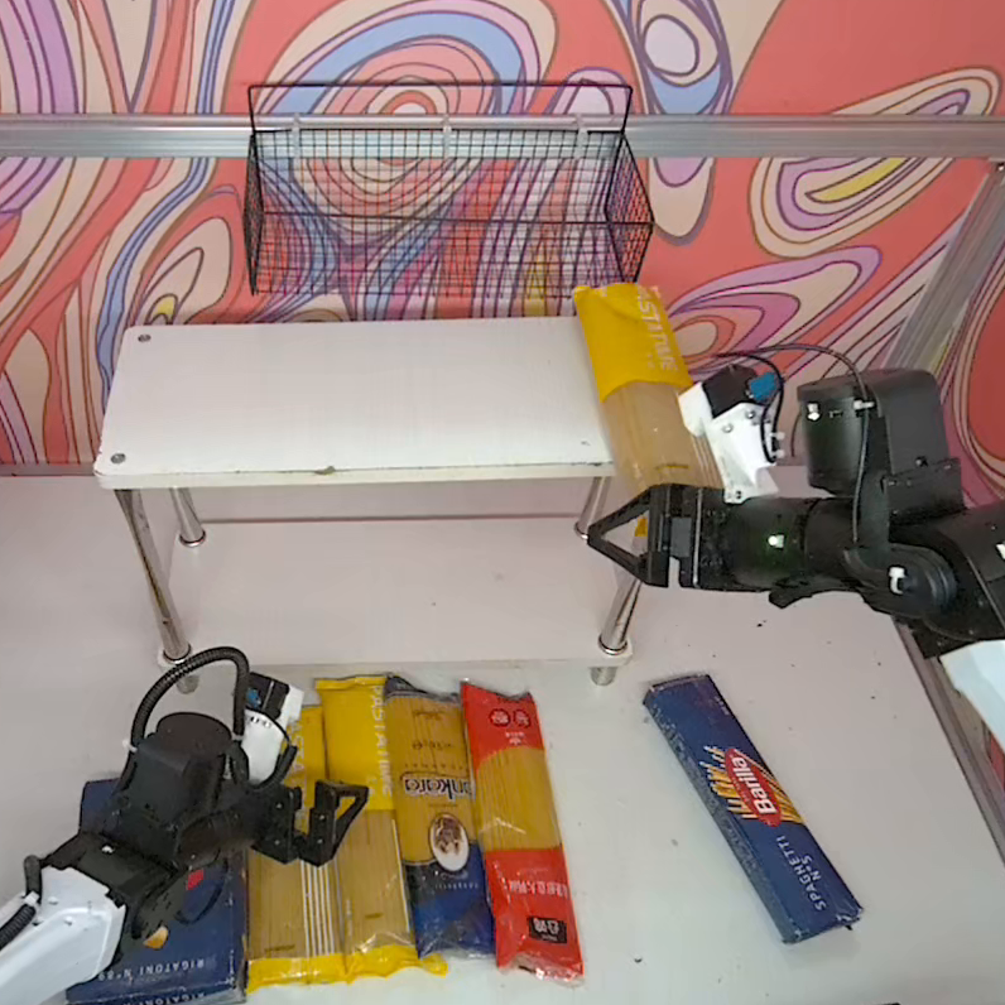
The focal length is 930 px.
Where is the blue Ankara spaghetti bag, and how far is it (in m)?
(442, 790), 0.913 m
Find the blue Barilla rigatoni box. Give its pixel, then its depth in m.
(196, 953), 0.773 m
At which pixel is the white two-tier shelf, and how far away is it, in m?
(480, 402), 0.802 m
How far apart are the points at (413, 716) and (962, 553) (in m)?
0.597
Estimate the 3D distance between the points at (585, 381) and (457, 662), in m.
0.322
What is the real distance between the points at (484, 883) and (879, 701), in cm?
50.9
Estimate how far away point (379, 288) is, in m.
1.095
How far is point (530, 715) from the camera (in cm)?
98.3
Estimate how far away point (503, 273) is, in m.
1.073
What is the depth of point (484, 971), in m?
0.819
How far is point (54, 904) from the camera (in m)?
0.574
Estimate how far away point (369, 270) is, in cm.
106.5
